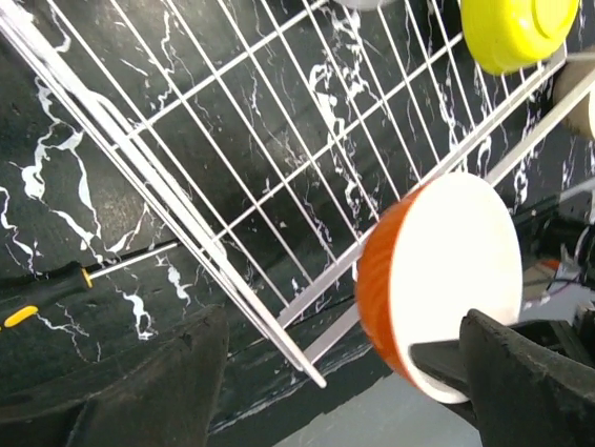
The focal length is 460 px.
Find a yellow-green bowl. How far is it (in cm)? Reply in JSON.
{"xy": [516, 31], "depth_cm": 35.6}
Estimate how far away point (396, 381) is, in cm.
53.7
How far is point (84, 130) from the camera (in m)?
0.292
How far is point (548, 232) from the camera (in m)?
0.600
